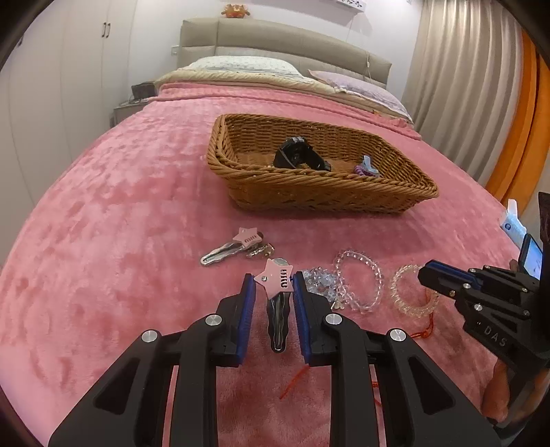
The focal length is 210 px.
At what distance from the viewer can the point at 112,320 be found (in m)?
0.10

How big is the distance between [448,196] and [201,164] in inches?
21.51

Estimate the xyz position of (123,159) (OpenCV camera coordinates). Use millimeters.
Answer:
(-242, -109, 263)

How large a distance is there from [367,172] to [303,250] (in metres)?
0.17

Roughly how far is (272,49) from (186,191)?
5.495ft

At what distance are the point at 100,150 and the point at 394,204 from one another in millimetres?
507

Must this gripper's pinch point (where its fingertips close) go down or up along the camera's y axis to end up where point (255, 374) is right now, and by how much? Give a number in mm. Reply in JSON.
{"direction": "down", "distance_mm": 52}

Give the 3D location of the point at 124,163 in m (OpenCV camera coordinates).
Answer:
(-0.230, -0.097, 0.253)

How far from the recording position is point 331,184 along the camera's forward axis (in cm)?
17.4

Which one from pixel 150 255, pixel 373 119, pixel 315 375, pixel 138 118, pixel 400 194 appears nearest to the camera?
pixel 315 375

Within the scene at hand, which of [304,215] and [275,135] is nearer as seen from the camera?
[304,215]

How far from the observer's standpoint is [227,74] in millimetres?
874

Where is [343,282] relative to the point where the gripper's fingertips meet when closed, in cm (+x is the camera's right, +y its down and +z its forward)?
(5.7, 1.0, 3.5)

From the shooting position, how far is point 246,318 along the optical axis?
0.261ft

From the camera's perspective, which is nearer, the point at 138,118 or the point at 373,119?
the point at 138,118

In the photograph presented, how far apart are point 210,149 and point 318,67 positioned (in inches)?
68.91

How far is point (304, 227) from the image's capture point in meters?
0.21

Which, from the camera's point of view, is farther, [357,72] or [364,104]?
[357,72]

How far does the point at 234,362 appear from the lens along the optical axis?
0.200 ft

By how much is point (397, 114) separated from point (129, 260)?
5.535 ft

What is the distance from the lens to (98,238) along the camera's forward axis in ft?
0.49

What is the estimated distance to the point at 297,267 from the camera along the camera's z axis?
6.71 inches

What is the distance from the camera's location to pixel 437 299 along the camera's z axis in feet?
0.49

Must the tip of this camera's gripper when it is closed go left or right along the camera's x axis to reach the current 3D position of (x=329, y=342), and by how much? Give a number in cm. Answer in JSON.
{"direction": "right", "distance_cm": 1.9}

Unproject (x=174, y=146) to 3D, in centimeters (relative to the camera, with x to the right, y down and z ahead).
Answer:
(-17.0, -13.6, 31.0)

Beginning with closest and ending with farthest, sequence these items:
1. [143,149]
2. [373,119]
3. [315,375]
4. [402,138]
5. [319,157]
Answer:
1. [315,375]
2. [319,157]
3. [143,149]
4. [402,138]
5. [373,119]

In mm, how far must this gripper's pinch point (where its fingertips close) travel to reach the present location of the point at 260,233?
62
